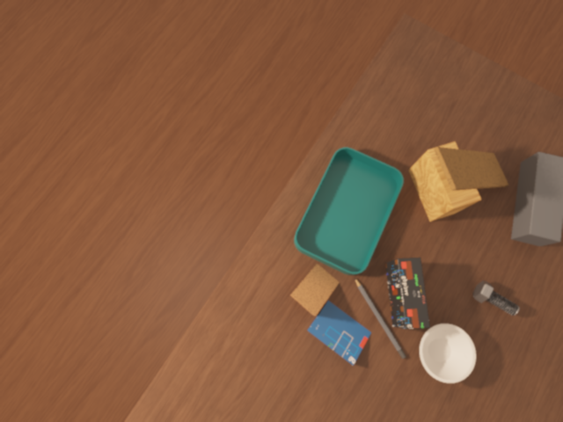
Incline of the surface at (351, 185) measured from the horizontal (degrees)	0
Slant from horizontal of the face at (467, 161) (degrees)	42
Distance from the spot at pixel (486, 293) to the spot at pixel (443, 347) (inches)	4
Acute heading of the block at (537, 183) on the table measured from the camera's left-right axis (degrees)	76
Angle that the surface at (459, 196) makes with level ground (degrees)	0
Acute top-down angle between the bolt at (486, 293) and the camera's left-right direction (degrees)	32
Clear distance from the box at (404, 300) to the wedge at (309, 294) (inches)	3
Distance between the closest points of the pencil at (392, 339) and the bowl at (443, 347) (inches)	1
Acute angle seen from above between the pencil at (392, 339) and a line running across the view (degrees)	60
